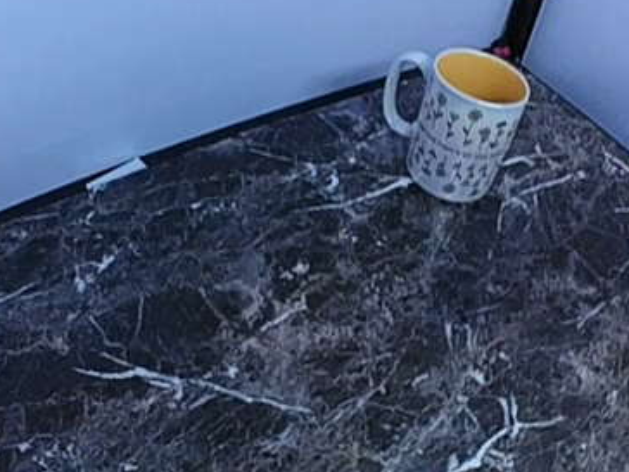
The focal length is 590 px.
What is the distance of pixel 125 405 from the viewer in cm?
38.0

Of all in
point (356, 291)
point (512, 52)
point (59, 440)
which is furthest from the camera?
point (512, 52)

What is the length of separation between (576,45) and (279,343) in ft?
1.997

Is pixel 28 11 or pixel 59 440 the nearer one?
pixel 59 440

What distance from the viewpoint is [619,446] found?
400mm

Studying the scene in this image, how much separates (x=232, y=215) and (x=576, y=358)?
1.035 ft

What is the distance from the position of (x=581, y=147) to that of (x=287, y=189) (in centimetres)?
36.0

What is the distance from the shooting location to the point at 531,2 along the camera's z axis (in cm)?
75.7

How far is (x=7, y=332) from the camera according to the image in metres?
0.402

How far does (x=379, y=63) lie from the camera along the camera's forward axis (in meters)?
0.690

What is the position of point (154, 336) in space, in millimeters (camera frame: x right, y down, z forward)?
(-117, 74, 420)

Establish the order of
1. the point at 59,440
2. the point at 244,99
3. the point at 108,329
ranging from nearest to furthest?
the point at 59,440 → the point at 108,329 → the point at 244,99

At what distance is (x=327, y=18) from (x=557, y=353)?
39.5 centimetres

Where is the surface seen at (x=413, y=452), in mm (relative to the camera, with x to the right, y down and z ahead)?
(70, 147, 385)

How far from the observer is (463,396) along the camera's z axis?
1.368 feet

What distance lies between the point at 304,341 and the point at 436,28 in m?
0.468

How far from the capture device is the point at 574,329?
47.0cm

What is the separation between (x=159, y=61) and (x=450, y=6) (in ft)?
1.272

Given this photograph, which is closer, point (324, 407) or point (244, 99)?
point (324, 407)

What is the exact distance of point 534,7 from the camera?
76.1cm

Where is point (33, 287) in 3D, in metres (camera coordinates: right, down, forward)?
(-0.222, 0.040, 0.433)

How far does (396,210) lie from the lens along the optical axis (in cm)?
53.7

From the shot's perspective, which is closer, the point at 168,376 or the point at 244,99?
the point at 168,376
